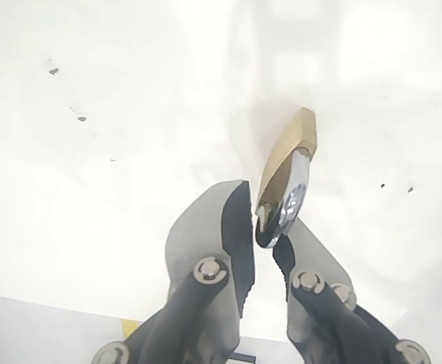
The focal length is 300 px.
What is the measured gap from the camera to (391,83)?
0.124 m

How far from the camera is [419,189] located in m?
0.153

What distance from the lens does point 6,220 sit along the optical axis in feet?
0.728

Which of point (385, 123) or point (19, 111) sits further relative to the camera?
point (19, 111)

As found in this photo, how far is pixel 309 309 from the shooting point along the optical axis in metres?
0.071

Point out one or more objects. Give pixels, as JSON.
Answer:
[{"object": "lock", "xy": [287, 155]}]

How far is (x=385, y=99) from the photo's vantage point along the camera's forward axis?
5.05 inches

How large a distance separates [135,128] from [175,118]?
23 millimetres

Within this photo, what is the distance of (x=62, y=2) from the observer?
12.9 cm

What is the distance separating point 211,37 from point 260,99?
0.033 metres

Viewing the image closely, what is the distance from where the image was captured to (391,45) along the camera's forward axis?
11.5 cm

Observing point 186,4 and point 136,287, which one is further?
point 136,287

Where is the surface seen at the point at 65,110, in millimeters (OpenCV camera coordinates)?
(-76, -35, 160)

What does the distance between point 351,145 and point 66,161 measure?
0.515 feet

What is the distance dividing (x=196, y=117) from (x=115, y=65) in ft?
0.133

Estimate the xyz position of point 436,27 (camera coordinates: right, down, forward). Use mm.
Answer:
(84, -62, 108)

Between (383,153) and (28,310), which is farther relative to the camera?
(28,310)

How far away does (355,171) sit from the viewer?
6.03 inches
